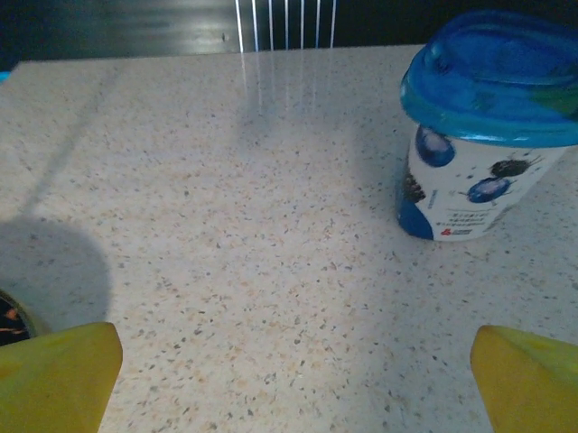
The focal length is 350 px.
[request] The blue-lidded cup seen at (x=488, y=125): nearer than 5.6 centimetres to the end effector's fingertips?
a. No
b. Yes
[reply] a
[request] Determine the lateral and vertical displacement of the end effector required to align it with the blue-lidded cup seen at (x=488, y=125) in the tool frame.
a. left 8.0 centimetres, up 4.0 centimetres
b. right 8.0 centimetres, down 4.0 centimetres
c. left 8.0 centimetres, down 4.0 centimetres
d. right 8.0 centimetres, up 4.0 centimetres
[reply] d
